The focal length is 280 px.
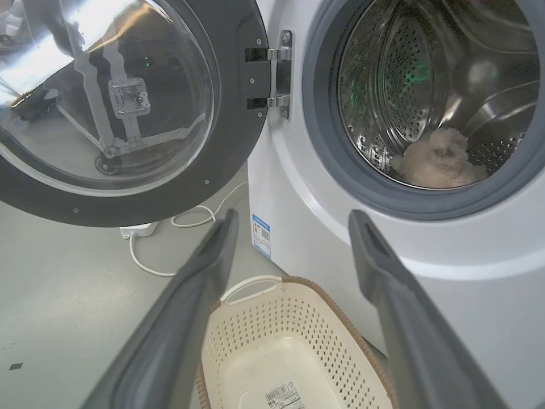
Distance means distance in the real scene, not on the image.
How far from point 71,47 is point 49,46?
0.92 inches

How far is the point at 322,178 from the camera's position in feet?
1.660

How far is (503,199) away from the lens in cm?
29.6

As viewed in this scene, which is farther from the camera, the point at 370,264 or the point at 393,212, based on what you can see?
the point at 393,212

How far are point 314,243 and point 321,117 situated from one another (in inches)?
9.69

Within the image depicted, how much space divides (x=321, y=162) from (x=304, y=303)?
27.3cm

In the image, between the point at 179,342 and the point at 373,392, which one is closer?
the point at 179,342

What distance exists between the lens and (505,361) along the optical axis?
339 millimetres

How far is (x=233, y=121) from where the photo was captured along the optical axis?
46.8 cm

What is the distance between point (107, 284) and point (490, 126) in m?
0.987

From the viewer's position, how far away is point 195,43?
1.101ft

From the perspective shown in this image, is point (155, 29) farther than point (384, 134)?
No

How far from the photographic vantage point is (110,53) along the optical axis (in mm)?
324

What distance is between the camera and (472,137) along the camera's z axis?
60.1cm

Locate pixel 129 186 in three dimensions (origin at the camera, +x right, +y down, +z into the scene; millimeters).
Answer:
(-203, -26, 399)

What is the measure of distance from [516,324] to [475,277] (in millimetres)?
69

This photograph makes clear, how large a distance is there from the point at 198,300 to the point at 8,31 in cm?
40.4

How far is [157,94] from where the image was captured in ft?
1.184

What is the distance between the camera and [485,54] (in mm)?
540

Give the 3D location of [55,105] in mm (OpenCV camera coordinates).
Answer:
(-261, -119, 335)

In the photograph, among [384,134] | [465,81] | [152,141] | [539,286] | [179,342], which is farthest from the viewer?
[384,134]

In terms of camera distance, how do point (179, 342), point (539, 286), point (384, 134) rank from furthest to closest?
point (384, 134) → point (539, 286) → point (179, 342)

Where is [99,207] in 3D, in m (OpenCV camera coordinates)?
(-0.282, 0.004, 0.460)
